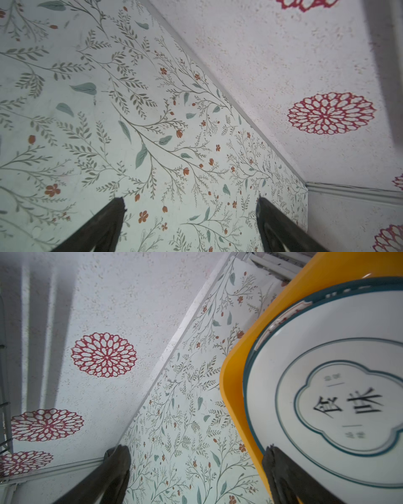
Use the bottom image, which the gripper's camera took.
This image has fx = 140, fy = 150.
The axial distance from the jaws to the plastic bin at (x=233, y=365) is 135 mm.
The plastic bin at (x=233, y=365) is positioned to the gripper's right.
